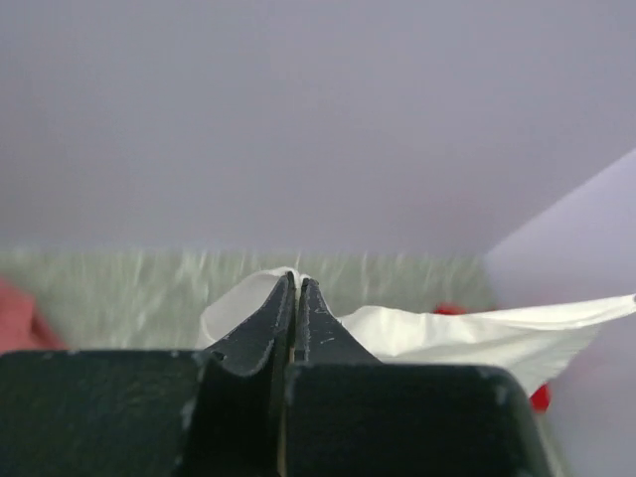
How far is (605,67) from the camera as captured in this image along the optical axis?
1.669 feet

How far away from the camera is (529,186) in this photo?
28.90 inches

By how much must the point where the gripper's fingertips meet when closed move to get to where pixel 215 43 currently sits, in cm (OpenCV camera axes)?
(-9.3, -21.1, 22.8)

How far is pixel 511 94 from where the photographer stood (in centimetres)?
51.9

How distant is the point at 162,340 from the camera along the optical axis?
22.87 inches

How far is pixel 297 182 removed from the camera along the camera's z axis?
585 millimetres

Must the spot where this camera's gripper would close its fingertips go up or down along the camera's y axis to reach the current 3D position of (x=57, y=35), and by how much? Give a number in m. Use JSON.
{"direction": "up", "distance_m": 0.200}

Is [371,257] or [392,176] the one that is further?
[371,257]

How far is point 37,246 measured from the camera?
579mm

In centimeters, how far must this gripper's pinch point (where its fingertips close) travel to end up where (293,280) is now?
1.2

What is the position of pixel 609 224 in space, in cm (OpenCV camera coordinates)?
(55.0, -3.2, 72.1)

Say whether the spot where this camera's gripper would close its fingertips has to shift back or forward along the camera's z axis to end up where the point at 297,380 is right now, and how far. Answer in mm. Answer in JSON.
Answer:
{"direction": "back", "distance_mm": 116}

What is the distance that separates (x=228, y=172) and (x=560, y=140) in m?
0.533

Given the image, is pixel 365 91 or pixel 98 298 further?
pixel 98 298

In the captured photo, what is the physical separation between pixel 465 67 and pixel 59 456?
52.7 centimetres

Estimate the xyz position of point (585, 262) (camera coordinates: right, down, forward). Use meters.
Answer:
(0.529, 0.043, 0.756)

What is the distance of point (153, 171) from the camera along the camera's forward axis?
1.656 feet

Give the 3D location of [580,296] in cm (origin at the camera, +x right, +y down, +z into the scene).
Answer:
(52.4, 11.0, 76.3)

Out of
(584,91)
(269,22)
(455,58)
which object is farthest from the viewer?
(584,91)

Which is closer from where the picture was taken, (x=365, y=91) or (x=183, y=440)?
(x=183, y=440)

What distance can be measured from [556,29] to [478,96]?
10.6 cm

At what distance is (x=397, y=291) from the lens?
2.669 feet

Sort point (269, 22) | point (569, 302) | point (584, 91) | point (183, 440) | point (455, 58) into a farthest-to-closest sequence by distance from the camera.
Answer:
point (569, 302)
point (584, 91)
point (455, 58)
point (269, 22)
point (183, 440)

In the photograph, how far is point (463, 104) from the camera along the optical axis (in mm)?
517

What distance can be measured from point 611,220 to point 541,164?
0.189 m

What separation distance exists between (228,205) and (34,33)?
1.014ft

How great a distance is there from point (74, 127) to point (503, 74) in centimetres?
51.2
